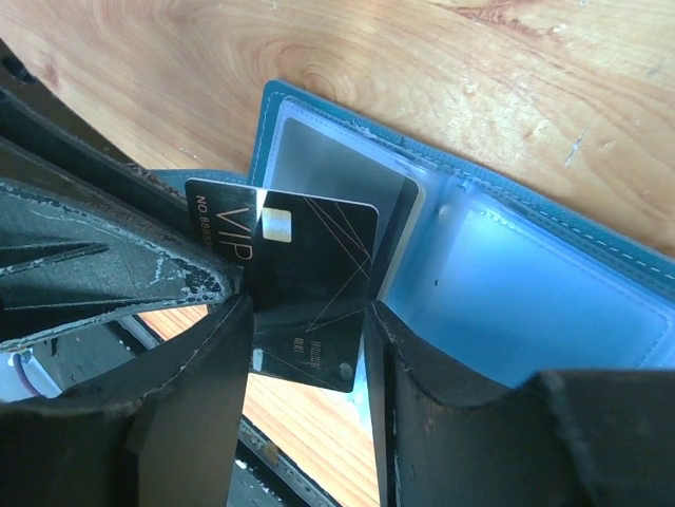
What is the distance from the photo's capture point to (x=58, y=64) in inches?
9.97

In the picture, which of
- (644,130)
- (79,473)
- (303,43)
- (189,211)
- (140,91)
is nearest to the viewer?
(79,473)

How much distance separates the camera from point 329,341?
0.151m

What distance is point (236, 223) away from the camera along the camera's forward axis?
0.125m

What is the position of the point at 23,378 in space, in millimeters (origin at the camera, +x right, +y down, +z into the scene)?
(-301, 120, 422)

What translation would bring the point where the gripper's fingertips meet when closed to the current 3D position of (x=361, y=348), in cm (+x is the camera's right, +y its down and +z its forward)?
(1.8, 1.5, 0.7)

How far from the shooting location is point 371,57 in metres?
0.139

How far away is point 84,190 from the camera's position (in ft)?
0.367

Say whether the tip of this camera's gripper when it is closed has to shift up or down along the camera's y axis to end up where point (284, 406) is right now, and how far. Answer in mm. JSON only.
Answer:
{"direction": "down", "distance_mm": 54}

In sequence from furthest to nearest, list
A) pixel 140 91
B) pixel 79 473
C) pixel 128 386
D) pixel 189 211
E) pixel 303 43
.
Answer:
pixel 140 91, pixel 303 43, pixel 189 211, pixel 128 386, pixel 79 473

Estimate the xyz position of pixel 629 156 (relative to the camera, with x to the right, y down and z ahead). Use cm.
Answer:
(6.9, -2.3, 10.7)

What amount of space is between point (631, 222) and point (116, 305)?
0.138 meters

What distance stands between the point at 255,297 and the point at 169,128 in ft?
0.363

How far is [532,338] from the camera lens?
115 mm

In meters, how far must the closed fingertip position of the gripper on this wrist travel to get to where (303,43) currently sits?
0.088

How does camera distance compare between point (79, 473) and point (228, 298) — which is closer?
point (79, 473)

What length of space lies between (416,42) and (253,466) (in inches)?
8.81

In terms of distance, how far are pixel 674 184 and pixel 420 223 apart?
2.35 inches

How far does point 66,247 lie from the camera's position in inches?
4.60

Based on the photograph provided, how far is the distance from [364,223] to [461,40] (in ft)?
0.183

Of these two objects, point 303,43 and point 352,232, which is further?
point 303,43

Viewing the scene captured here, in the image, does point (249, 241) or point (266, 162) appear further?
point (266, 162)

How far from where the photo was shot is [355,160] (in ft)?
0.457

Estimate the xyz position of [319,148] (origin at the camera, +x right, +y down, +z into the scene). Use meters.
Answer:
(-0.006, -0.034, 0.147)

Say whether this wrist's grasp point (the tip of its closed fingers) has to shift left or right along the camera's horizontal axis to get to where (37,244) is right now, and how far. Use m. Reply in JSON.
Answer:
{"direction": "left", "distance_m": 0.069}

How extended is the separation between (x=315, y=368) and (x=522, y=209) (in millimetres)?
86

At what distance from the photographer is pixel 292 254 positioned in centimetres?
13.0
